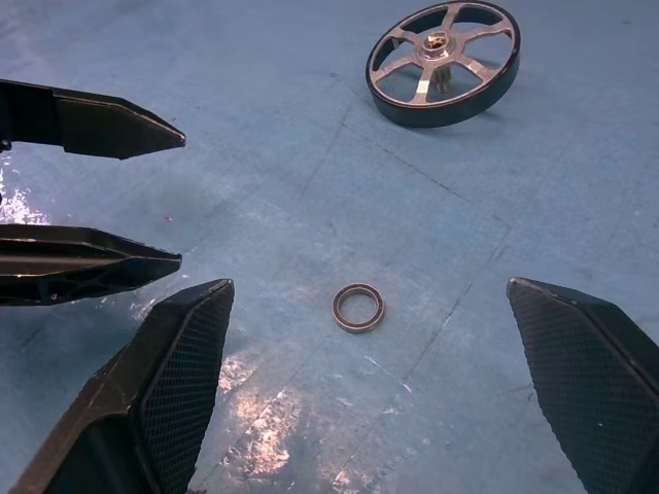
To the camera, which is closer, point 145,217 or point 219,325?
point 219,325

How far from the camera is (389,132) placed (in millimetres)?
237

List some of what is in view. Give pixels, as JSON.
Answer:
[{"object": "small metal ring", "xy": [358, 308]}]

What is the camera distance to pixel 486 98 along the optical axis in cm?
21.6

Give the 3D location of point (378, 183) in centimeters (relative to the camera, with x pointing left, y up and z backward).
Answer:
(-2.9, 3.3, -21.3)

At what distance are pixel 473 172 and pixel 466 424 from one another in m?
0.125

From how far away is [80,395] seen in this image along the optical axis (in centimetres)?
6.1

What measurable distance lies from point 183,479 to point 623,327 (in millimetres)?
83

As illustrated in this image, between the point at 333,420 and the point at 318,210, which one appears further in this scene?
the point at 318,210

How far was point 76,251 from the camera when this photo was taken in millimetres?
124

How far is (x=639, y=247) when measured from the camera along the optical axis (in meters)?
0.169

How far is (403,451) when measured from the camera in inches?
5.28

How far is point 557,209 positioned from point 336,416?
13.7 centimetres

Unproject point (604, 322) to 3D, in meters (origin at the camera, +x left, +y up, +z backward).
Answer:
(-0.050, -0.014, -0.072)

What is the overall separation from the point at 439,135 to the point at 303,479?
18.5 centimetres

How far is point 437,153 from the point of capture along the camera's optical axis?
8.70 inches

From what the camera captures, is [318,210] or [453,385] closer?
[453,385]

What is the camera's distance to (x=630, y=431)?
63mm
